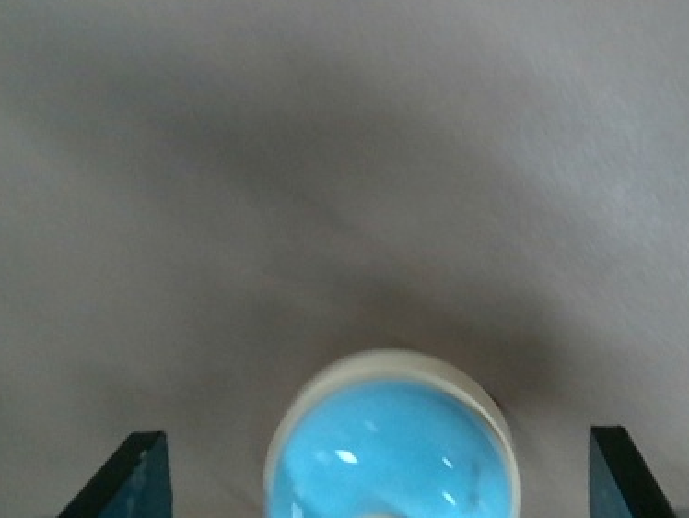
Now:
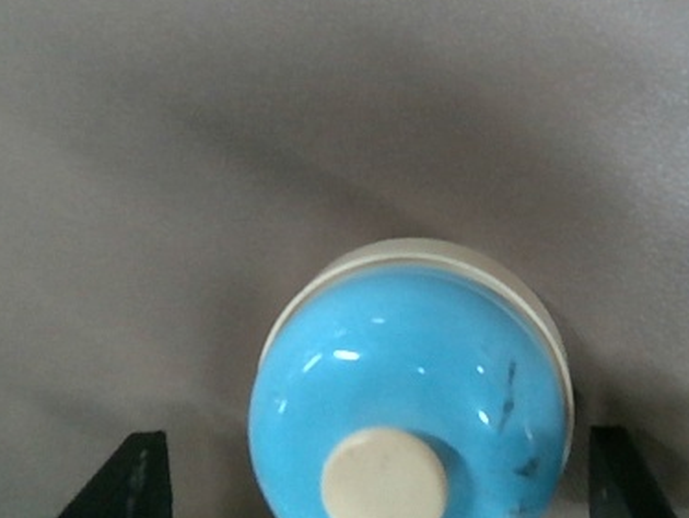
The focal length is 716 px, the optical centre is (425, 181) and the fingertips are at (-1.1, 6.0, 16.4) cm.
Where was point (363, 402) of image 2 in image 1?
[360, 492]
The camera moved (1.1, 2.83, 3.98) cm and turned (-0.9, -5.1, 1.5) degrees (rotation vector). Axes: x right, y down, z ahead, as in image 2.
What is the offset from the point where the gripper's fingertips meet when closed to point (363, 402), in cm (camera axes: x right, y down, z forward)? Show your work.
Same point in image 1: (360, 492)
Lens distortion: small
Without the rotation = (360, 492) rotated by (0.9, 5.1, -1.5) degrees = (432, 478)
Parallax in y = 478 − 402 = 76 px
Pixels from centre = 478 − 181 = 297 px
Depth = (focal length × move down − pixels from centre × move ahead) / parallax = (716 × 2.83 − 297 × 3.98) / 76 = (2026.28 − 1182.06) / 76 = 844.22 / 76 = 11.1 cm
Right of the camera = (x − centre x) × depth / focal length = (363 − 425) × 11.1 / 716 = -1.0 cm
Down from the camera = (y − centre y) × depth / focal length = (402 − 181) × 11.1 / 716 = 3.4 cm
From the fingertips = (right, down, depth) − fingertips = (-1.0, 3.4, 11.1) − (-1.1, 6.0, 16.4) = (0.1, -2.6, -5.3) cm
Between the fingers? no
